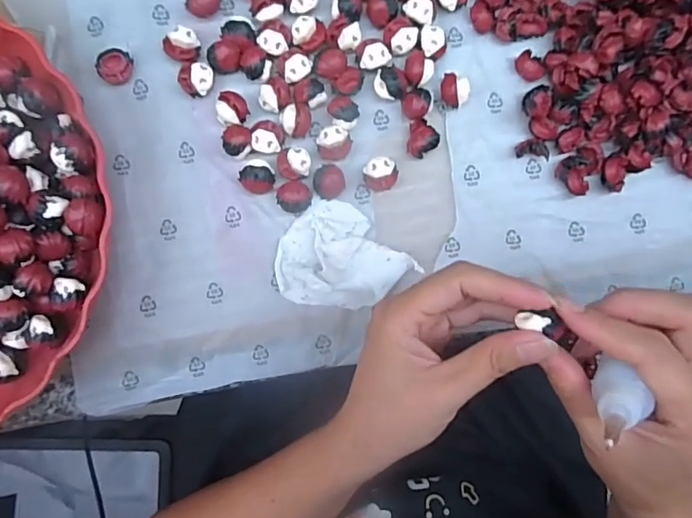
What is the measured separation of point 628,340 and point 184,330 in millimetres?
232

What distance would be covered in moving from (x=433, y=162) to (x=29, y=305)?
0.242 m

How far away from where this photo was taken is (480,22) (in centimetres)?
31.2

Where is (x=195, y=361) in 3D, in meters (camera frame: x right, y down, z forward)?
(-0.090, 0.062, 0.308)

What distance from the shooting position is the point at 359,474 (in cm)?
24.3

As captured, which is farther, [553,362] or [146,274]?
[146,274]

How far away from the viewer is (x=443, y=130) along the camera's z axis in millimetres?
313

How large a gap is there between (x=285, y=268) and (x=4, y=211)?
0.145 m

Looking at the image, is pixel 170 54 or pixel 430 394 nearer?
pixel 430 394

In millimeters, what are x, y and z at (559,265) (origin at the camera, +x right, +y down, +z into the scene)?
(131, 4, 315)

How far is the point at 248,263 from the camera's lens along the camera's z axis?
305 millimetres

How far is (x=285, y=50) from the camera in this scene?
0.986ft

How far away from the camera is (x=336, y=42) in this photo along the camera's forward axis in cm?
30.2

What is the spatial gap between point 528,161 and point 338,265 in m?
0.134

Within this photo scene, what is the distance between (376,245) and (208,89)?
135 mm

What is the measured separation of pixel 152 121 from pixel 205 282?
3.97 inches

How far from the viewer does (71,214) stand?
0.864 feet

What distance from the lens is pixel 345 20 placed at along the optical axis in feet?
0.971

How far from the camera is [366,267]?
0.999 ft

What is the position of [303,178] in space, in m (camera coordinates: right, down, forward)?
(-0.025, -0.047, 0.302)
